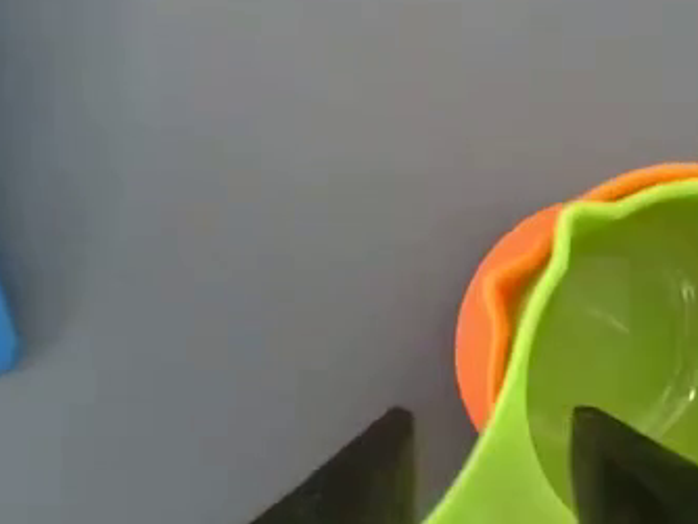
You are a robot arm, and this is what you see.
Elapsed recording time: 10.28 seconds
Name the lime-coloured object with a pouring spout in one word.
Cup

What distance is the green cup near 678,362 from the camera at?
16.9 cm

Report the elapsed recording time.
The elapsed recording time is 10.28 seconds.

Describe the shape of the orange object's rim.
The rim is rounded with a pointed spout.

Where's the green cup near 678,362 relative to the claw, left or right?
Right

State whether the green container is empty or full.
Empty

